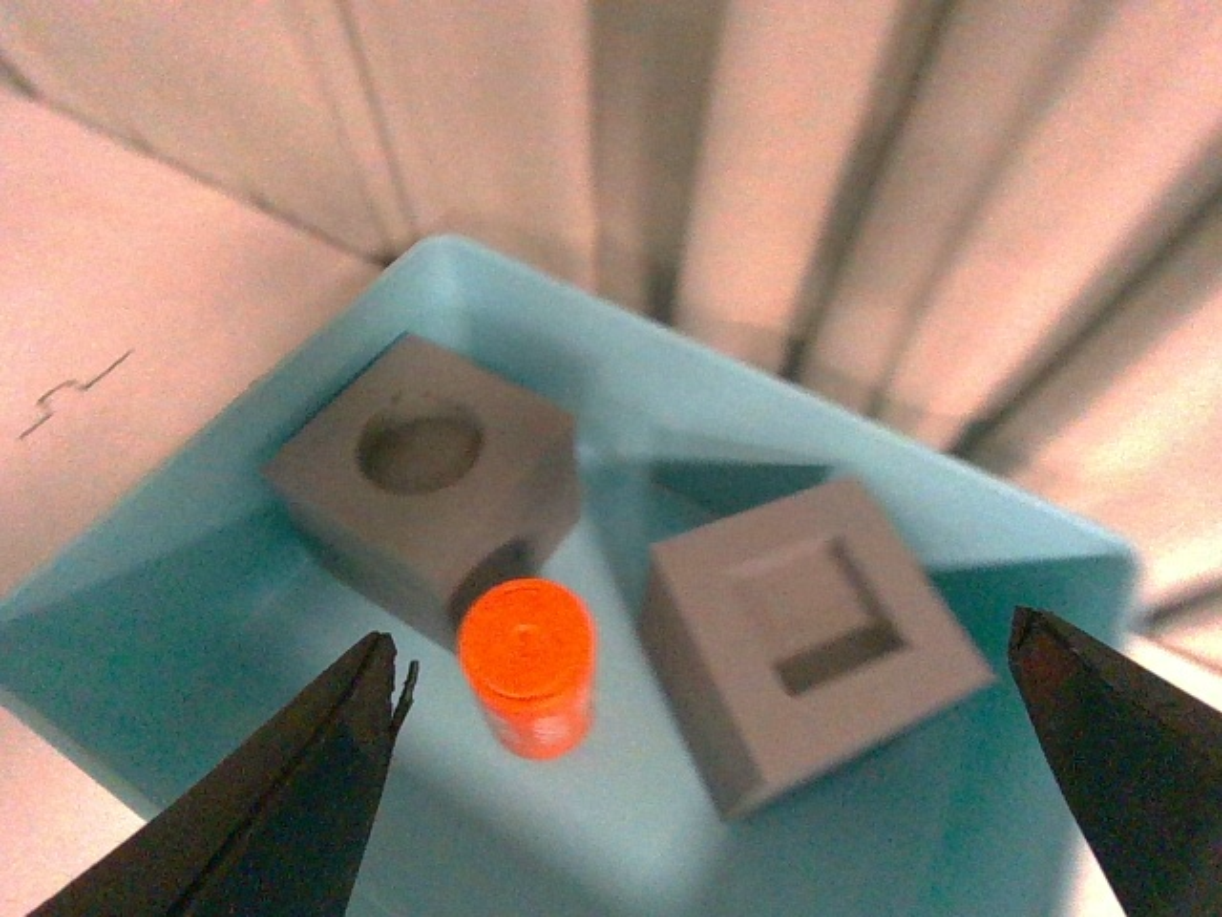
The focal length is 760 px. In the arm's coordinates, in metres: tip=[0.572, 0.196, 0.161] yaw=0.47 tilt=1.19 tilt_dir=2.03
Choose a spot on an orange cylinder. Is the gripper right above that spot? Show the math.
Orange cylinder: at (527, 631)
Where the gripper would land: (602, 913)
Gap right in the picture ≈ -0.030 m
Gap up in the picture ≈ 0.074 m
Picture right, in the arm's axes = (cos(yaw), sin(yaw)) = (cos(0.47), sin(0.47)) = (0.892, 0.453)
Picture up, in the arm's axes = (-sin(yaw), cos(yaw)) = (-0.453, 0.892)
Move = gap right × picture right + gap up × picture up = -0.030 × (0.892, 0.453) + 0.074 × (-0.453, 0.892) = (-0.060, 0.052) m
New position = tip + move = (0.572, 0.196) + (-0.060, 0.052) = (0.512, 0.248) m
Length of the move = √((-0.060)² + 0.052²) = 0.079 m
Lined up (within 0.02 m)? 0.079 ≥ 0.02, so no
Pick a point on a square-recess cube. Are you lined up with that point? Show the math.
Square-recess cube: at (799, 639)
Where the gripper would land: (602, 913)
Gap right in the picture ≈ 0.065 m
Gap up in the picture ≈ 0.075 m
Picture right, in the arm's axes = (cos(yaw), sin(yaw)) = (cos(0.47), sin(0.47)) = (0.892, 0.453)
Picture up, in the arm's axes = (-sin(yaw), cos(yaw)) = (-0.453, 0.892)
Move = gap right × picture right + gap up × picture up = 0.065 × (0.892, 0.453) + 0.075 × (-0.453, 0.892) = (0.024, 0.096) m
New position = tip + move = (0.572, 0.196) + (0.024, 0.096) = (0.596, 0.292) m
Length of the move = √(0.024² + 0.096²) = 0.099 m
Lined up (within 0.02 m)? 0.099 ≥ 0.02, so no
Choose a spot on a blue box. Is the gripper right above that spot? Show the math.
Blue box: at (172, 574)
Where the gripper would land: (602, 913)
Gap right in the picture ≈ -0.172 m
Gap up in the picture ≈ 0.104 m
Picture right, in the arm's axes = (cos(yaw), sin(yaw)) = (cos(0.47), sin(0.47)) = (0.892, 0.453)
Picture up, in the arm's axes = (-sin(yaw), cos(yaw)) = (-0.453, 0.892)
Move = gap right × picture right + gap up × picture up = -0.172 × (0.892, 0.453) + 0.104 × (-0.453, 0.892) = (-0.201, 0.015) m
New position = tip + move = (0.572, 0.196) + (-0.201, 0.015) = (0.371, 0.211) m
Length of the move = √((-0.201)² + 0.015²) = 0.202 m
Lined up (within 0.02 m)? 0.202 ≥ 0.02, so no
